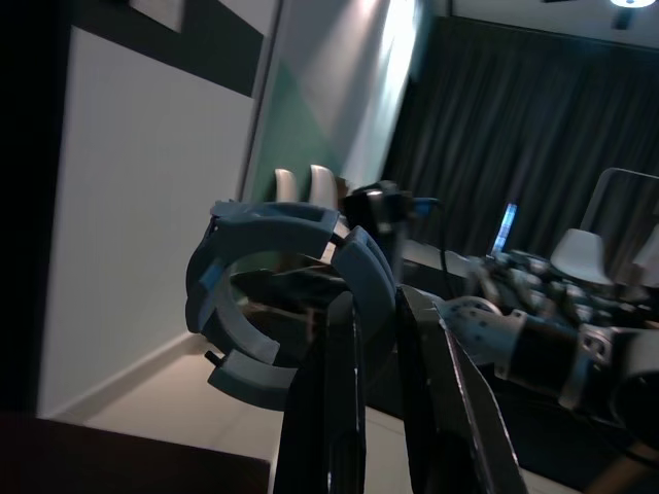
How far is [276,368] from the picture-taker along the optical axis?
11.5 centimetres

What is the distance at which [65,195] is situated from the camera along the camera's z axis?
0.823 m

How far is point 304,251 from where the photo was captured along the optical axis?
103 millimetres

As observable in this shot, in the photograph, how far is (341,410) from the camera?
0.217ft

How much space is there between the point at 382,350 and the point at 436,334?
0.024m

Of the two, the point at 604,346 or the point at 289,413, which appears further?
the point at 604,346

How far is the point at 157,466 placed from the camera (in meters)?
0.272

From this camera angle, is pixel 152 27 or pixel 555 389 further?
pixel 152 27

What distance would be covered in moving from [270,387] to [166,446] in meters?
0.227

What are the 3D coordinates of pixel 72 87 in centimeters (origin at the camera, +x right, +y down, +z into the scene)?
(-48.5, -29.5, 77.7)

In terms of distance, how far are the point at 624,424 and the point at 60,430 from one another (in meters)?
0.379

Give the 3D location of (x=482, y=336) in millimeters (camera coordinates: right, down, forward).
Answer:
(113, 68, 318)

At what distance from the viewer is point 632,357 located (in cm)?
28.1

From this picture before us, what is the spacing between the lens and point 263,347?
125 mm

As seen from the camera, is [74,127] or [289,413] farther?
[74,127]

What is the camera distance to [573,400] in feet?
0.968

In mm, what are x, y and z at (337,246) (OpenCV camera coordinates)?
(1, 0, 102)

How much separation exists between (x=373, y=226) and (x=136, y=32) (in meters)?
0.825

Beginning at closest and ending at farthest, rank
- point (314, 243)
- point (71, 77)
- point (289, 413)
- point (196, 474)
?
point (289, 413) → point (314, 243) → point (196, 474) → point (71, 77)

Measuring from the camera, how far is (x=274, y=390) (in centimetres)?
10.9

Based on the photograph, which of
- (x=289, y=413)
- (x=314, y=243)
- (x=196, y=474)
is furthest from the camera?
(x=196, y=474)

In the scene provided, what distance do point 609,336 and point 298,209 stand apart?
0.289m

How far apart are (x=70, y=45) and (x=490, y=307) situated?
0.843m
